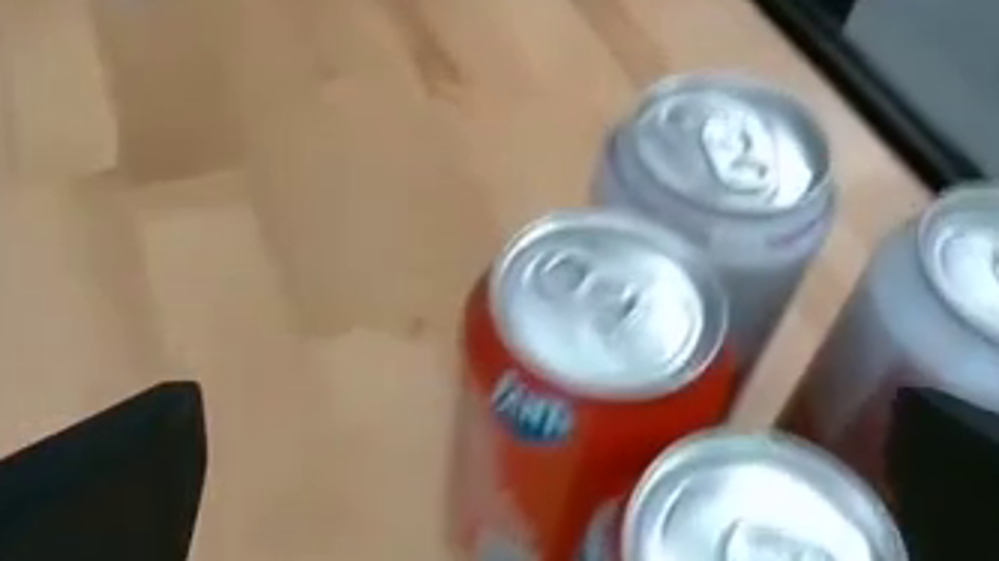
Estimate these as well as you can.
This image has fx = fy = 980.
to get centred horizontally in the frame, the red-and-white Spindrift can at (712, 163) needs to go left.
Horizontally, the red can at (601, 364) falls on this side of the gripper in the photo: right
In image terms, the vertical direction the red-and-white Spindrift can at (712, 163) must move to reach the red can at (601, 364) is down.
